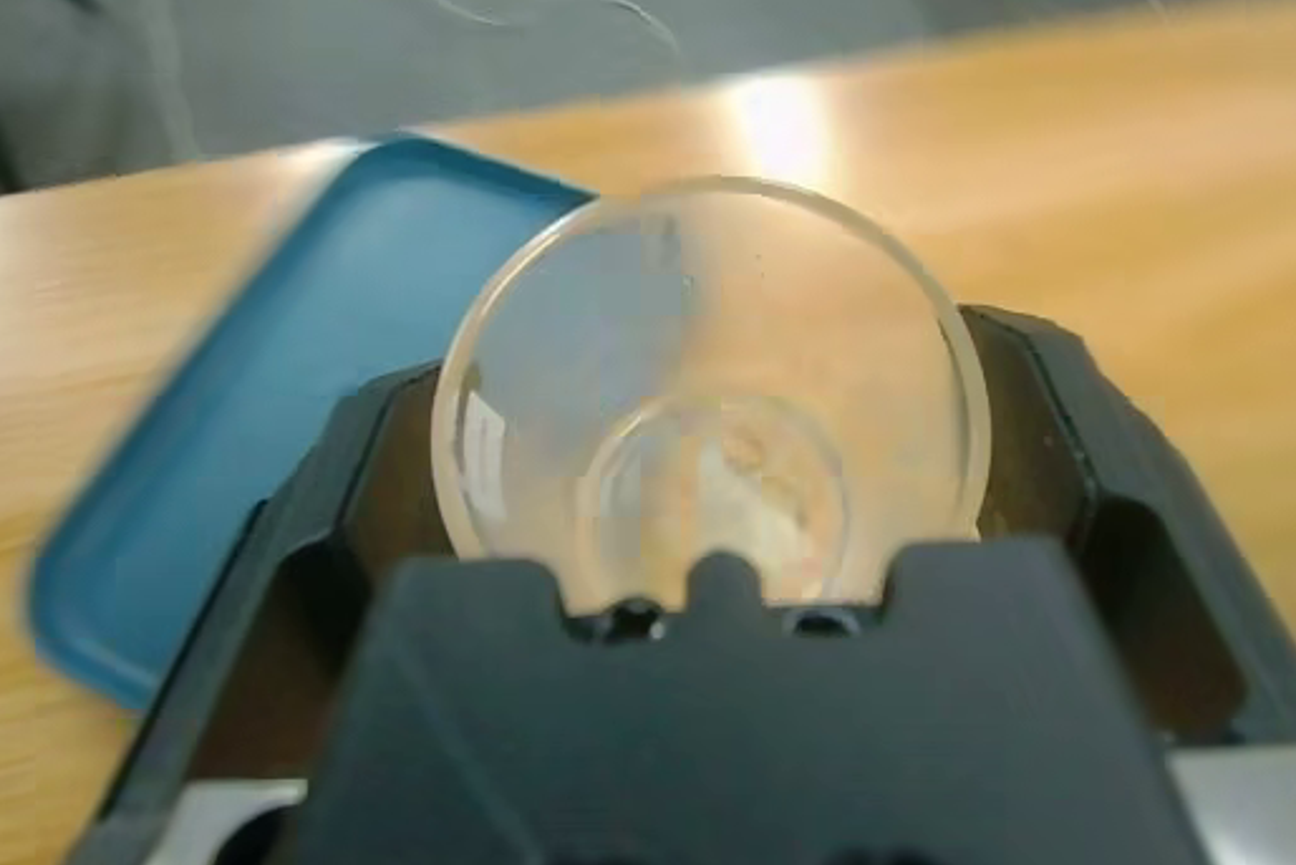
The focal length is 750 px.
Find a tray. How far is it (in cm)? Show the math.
Position in the image: (278, 382)
Endpoints: (50, 659), (484, 160)
Apparent size = sqrt((484 - 50)^2 + (659 - 160)^2) = 661 px
Physical size: about 24.0 cm
Depth = focal length * physical size / apparent size = 750 * 24.0 / 661 = 27.2 cm
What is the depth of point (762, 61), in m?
1.456
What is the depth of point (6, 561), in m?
0.254
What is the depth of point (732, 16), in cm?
151.0
